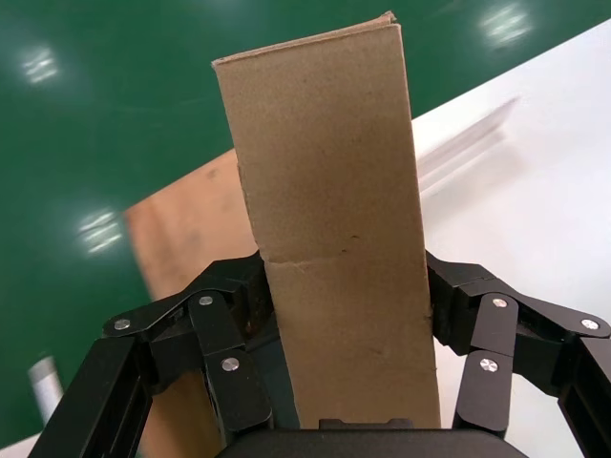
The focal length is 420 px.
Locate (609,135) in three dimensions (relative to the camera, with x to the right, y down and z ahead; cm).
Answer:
(42.4, -13.1, 57.1)

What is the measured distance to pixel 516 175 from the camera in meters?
0.589

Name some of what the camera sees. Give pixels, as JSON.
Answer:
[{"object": "small box", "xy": [333, 181]}]

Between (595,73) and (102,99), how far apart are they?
74.7 cm

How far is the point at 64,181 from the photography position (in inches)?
27.19

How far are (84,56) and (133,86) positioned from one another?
0.337 feet

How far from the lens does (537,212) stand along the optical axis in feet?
1.913

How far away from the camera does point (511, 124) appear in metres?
0.592

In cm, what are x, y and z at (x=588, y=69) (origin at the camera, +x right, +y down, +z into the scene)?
(39.8, -22.5, 57.7)

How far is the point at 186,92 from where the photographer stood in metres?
0.662

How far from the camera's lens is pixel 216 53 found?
2.154ft

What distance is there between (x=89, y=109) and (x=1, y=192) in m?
0.211

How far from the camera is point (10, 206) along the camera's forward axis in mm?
704

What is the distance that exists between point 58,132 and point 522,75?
2.401ft

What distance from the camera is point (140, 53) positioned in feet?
2.214
